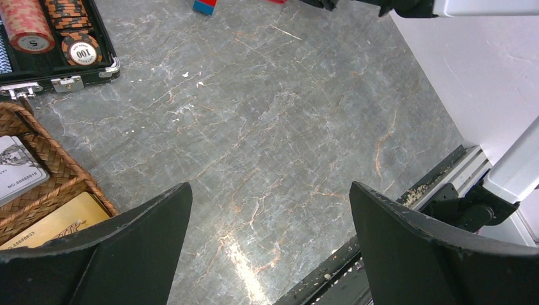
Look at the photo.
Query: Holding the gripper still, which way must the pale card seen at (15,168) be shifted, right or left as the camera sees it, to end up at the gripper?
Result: right
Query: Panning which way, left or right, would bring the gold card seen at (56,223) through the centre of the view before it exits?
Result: left
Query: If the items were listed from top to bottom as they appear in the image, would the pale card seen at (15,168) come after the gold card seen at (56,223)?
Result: no
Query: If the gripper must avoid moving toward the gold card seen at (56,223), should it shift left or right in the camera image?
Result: right
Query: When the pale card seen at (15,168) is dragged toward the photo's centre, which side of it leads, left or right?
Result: right
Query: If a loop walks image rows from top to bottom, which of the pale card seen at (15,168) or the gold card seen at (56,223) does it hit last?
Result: the gold card
